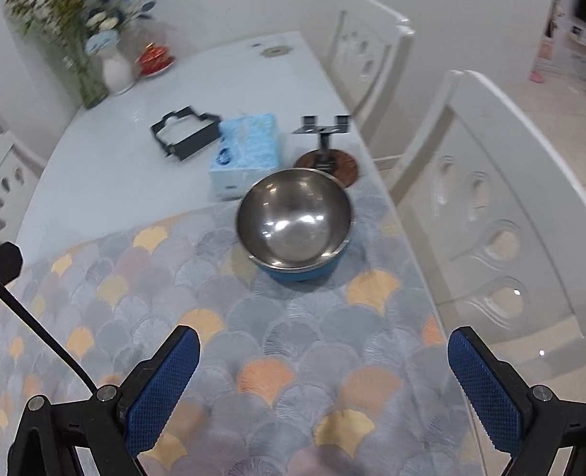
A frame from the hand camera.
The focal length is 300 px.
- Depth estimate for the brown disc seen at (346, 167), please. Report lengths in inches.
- 15.6 in
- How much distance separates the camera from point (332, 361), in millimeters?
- 264 mm
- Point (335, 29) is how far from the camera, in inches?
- 25.6 in
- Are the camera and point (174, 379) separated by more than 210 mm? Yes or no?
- no
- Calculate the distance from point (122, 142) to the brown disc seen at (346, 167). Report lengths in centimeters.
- 49.2 cm
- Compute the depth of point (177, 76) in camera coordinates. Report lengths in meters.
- 0.693 m
